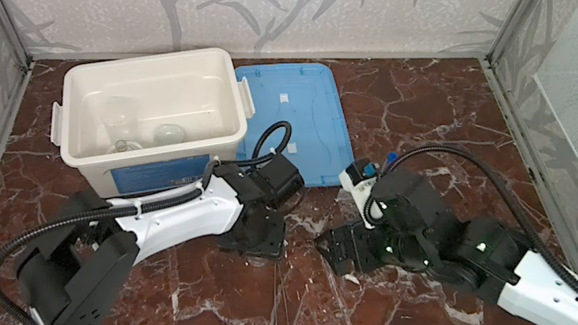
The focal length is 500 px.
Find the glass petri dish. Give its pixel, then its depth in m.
(170, 134), 1.069 m
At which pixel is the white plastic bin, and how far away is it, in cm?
(146, 122), 112.7 cm
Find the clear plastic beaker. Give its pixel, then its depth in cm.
(117, 116), 101.8 cm
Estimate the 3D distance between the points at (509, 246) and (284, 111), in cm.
63.9
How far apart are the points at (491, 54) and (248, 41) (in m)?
0.620
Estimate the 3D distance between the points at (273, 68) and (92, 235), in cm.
76.3
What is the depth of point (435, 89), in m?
1.181
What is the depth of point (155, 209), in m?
0.537
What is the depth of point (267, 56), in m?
1.267
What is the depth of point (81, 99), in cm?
101.2
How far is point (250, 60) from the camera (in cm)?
124.0
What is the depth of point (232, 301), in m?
0.861
